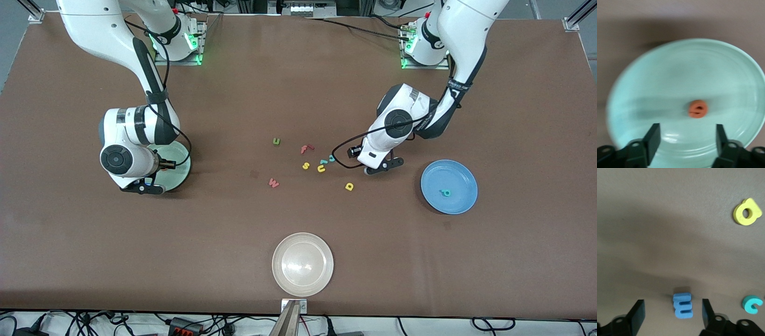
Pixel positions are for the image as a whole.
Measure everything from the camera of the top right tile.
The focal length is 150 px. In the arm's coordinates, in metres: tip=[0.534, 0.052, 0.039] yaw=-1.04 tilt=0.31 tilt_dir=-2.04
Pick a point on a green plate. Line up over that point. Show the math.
Green plate: at (644, 85)
Spot straight below the gripper: (685, 111)
Offset right in the image ≈ -0.046 m
Offset up in the image ≈ 0.047 m
Image right, in the arm's axes = (cos(yaw), sin(yaw)) = (cos(-1.04), sin(-1.04)) = (0.506, -0.862)
Image up, in the arm's axes = (-sin(yaw), cos(yaw)) = (0.862, 0.506)
Move = offset right × image right + offset up × image up = -0.046 × (0.506, -0.862) + 0.047 × (0.862, 0.506) = (0.017, 0.063) m
Goal = tip + move = (0.534, 0.052) + (0.017, 0.063) = (0.551, 0.115) m
Length of the move = √(0.017² + 0.063²) = 0.065 m
Already lined up (within 0.02 m)? 0.065 ≥ 0.02, so no
